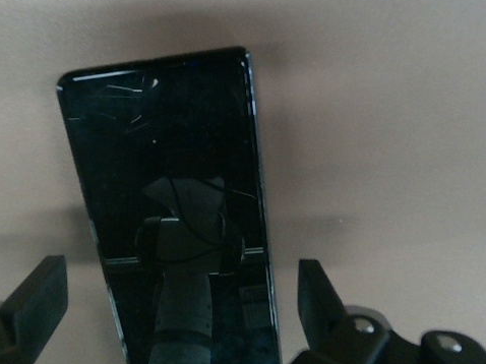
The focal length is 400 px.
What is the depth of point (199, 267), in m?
0.16
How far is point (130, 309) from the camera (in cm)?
16.3
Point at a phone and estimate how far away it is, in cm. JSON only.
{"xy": [163, 128], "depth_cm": 14.0}
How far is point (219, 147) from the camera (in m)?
0.14
